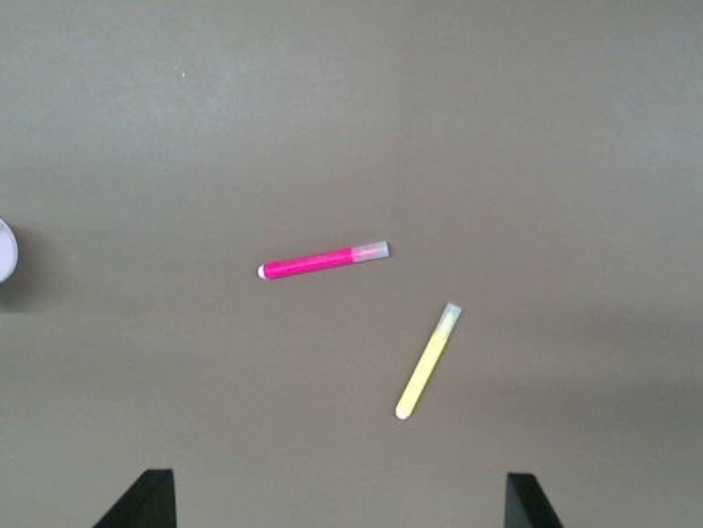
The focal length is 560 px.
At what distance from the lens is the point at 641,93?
51.5 cm

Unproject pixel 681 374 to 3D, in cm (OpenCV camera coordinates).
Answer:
(33.9, 11.4, 55.1)

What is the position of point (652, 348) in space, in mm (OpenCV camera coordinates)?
(307, 86, 550)

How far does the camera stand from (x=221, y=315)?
0.595 metres

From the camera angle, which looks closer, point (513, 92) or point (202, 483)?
point (513, 92)

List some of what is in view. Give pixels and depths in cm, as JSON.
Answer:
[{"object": "magenta pen", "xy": [325, 263], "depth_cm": 57.1}, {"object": "yellow pen", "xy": [428, 361], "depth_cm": 57.3}]

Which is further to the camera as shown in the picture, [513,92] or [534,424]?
[534,424]

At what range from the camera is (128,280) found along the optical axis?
1.970ft

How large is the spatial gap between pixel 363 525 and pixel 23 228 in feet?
1.588

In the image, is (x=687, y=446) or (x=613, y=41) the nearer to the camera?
(x=613, y=41)

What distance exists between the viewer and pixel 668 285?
539mm

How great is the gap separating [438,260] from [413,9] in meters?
0.239

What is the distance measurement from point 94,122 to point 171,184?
0.320ft

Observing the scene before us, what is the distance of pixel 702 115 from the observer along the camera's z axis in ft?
1.678

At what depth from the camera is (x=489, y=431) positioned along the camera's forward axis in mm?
583

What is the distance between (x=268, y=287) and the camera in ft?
1.919

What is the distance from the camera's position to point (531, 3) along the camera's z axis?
0.515 meters

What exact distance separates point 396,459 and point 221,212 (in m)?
0.319
